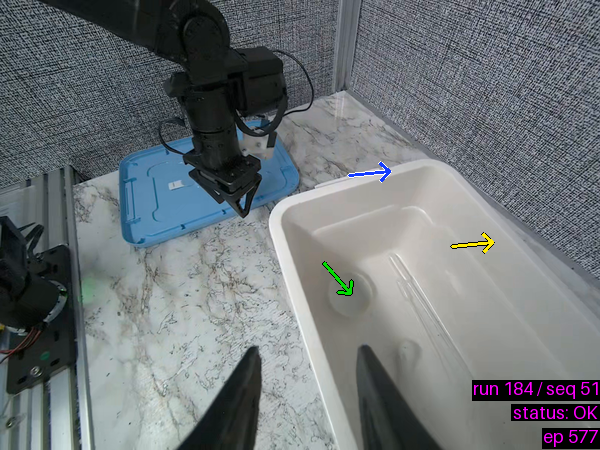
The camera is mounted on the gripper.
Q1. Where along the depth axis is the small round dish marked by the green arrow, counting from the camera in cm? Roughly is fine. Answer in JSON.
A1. {"value_cm": 40}

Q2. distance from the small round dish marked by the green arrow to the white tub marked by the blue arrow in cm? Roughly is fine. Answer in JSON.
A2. {"value_cm": 19}

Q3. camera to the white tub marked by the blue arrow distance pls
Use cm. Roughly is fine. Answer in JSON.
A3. {"value_cm": 30}

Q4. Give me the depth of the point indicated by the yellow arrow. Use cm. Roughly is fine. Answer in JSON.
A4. {"value_cm": 26}

